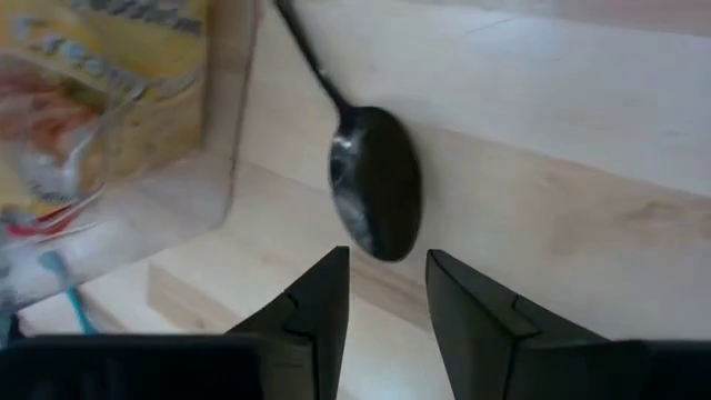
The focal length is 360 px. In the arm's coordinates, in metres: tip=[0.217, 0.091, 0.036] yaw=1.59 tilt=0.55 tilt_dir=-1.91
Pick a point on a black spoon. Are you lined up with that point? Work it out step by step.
Black spoon: pixel (376, 199)
Where the gripper would land: (439, 228)
Error right in the image ≈ -0.018 m
Error up in the image ≈ 0.014 m
Image right, in the arm's axes = (cos(yaw), sin(yaw)) = (cos(1.59), sin(1.59)) = (-0.019, 1.000)
Image up, in the arm's axes = (-sin(yaw), cos(yaw)) = (-1.000, -0.019)
Move = error right × image right + error up × image up = -0.018 × (-0.019, 1.000) + 0.014 × (-1.000, -0.019) = (-0.014, -0.018) m
Target = tip + move = (0.217, 0.091) + (-0.014, -0.018) = (0.203, 0.073) m
Distance to move = √((-0.014)² + (-0.018)²) = 0.023 m
Lined up (within 0.02 m)? 0.023 ≥ 0.02, so no
